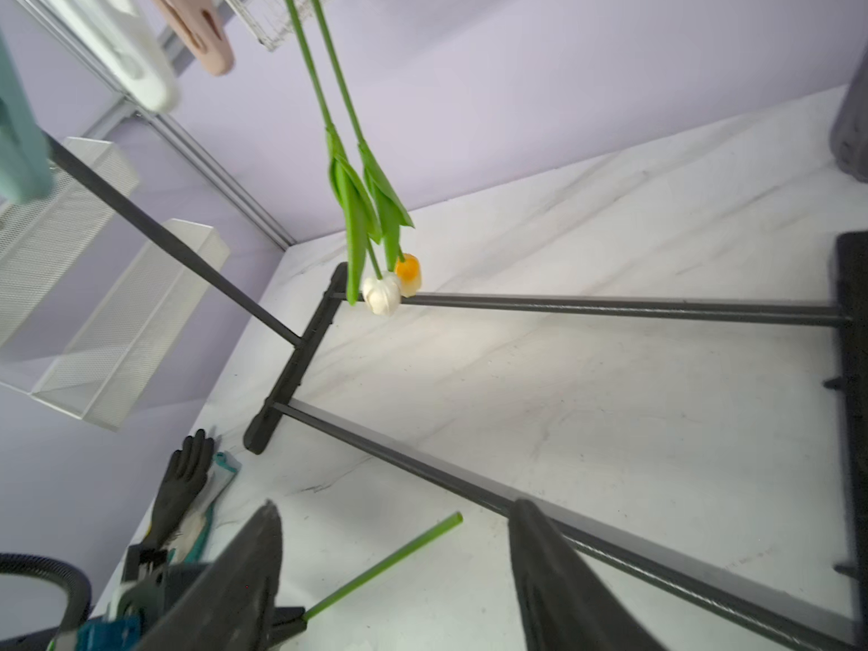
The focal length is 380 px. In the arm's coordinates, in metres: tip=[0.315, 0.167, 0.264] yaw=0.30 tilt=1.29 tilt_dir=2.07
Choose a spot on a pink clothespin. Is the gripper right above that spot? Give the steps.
Pink clothespin: at (205, 27)
Spot straight below the gripper: (608, 633)
Error right in the image ≈ -0.038 m
Error up in the image ≈ 0.173 m
Image right, in the arm's axes = (cos(yaw), sin(yaw)) = (cos(0.30), sin(0.30)) = (0.955, 0.296)
Image up, in the arm's axes = (-sin(yaw), cos(yaw)) = (-0.296, 0.955)
Move = error right × image right + error up × image up = -0.038 × (0.955, 0.296) + 0.173 × (-0.296, 0.955) = (-0.087, 0.154) m
New position = tip + move = (0.315, 0.167) + (-0.087, 0.154) = (0.228, 0.321) m
Distance to move = √((-0.087)² + 0.154²) = 0.177 m
Lined up (within 0.02 m)? 0.177 ≥ 0.02, so no
